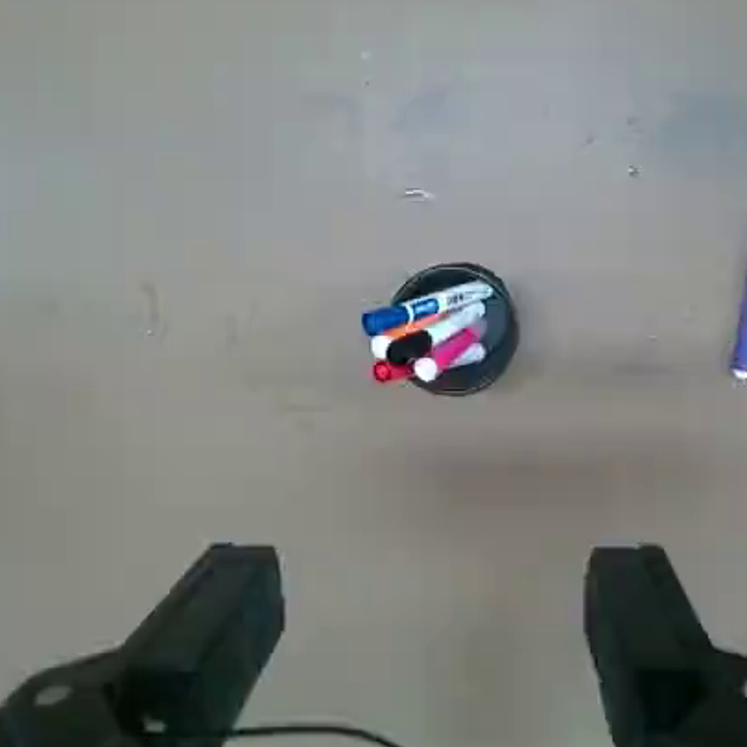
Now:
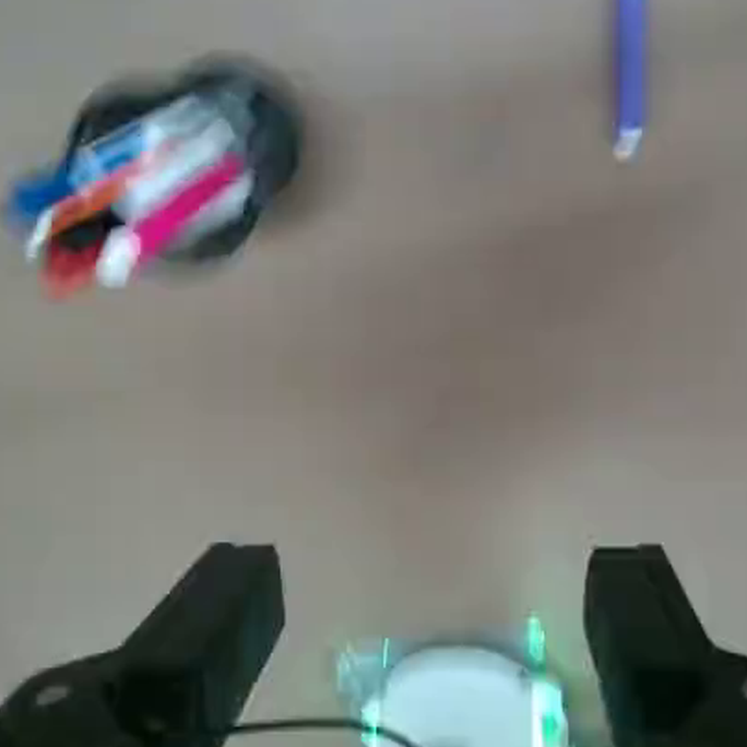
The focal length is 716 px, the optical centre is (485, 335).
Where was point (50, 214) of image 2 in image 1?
[384, 337]
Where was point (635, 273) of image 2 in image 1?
[727, 478]
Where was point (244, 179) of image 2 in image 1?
[479, 347]
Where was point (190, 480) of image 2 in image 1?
[310, 592]
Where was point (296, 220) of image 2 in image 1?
[482, 387]
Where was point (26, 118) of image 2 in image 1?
[313, 275]
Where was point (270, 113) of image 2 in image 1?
[499, 307]
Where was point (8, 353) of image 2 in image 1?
[208, 446]
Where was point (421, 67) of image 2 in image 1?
[606, 299]
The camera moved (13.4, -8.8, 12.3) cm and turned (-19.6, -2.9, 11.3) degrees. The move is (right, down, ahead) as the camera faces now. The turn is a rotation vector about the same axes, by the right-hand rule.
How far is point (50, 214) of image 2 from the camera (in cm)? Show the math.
In image 1: (384, 337)
Lens distortion: small
Corrected for the turn = (384, 337) rotated by (19.6, 2.9, -11.3) degrees = (394, 103)
Parallax in x = 394 - 50 = 344 px
Pixels from centre = 394 - 485 = -91 px
Depth = (focal length * move right - pixels from centre * move ahead) / parallax = (716 * 13.4 - (-91) * 12.3) / 344 = (9594.4 - (-1119.3)) / 344 = 10713.7 / 344 = 31.1 cm
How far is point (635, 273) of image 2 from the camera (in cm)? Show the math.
In image 1: (727, 478)
Lens distortion: small
Corrected for the turn = (727, 478) rotated by (19.6, 2.9, -11.3) degrees = (768, 177)
Parallax in x = 768 - 635 = 133 px
Pixels from centre = 768 - 485 = 283 px
Depth = (focal length * move right - pixels from centre * move ahead) / parallax = (716 * 13.4 - 283 * 12.3) / 133 = (9594.4 - 3480.9) / 133 = 6113.5 / 133 = 46.0 cm
